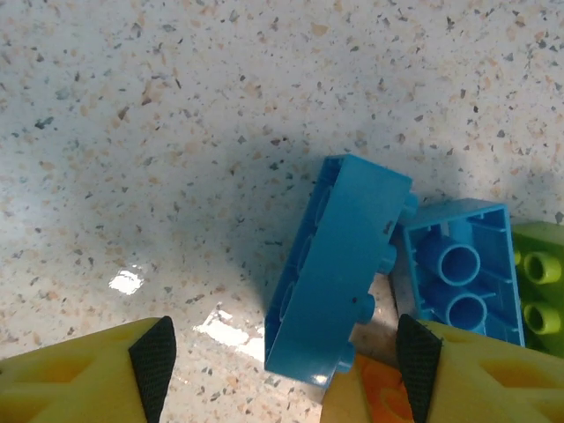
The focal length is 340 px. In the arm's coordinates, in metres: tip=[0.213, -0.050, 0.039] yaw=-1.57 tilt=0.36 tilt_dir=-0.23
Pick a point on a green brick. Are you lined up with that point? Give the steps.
Green brick: pixel (538, 285)
Going straight down, the gripper lands at: (286, 337)
Gap right in the image ≈ 0.078 m
Gap up in the image ≈ 0.009 m
Image right, in the arm's axes = (cos(yaw), sin(yaw)) = (cos(-1.57), sin(-1.57)) = (0.001, -1.000)
Image up, in the arm's axes = (-sin(yaw), cos(yaw)) = (1.000, 0.001)
Move = gap right × image right + gap up × image up = 0.078 × (0.001, -1.000) + 0.009 × (1.000, 0.001) = (0.009, -0.078) m
Target = tip + move = (0.213, -0.050) + (0.009, -0.078) = (0.222, -0.128) m
Distance to move = √(0.009² + (-0.078)²) = 0.079 m
Lined up (within 0.02 m)? 0.079 ≥ 0.02, so no
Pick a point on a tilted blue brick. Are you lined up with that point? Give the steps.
Tilted blue brick: pixel (330, 265)
Going straight down, the gripper lands at: (286, 337)
Gap right in the image ≈ 0.012 m
Gap up in the image ≈ 0.020 m
Image right, in the arm's axes = (cos(yaw), sin(yaw)) = (cos(-1.57), sin(-1.57)) = (0.001, -1.000)
Image up, in the arm's axes = (-sin(yaw), cos(yaw)) = (1.000, 0.001)
Move = gap right × image right + gap up × image up = 0.012 × (0.001, -1.000) + 0.020 × (1.000, 0.001) = (0.020, -0.012) m
Target = tip + move = (0.213, -0.050) + (0.020, -0.012) = (0.233, -0.062) m
Distance to move = √(0.020² + (-0.012)²) = 0.023 m
Lined up (within 0.02 m)? 0.023 ≥ 0.02, so no
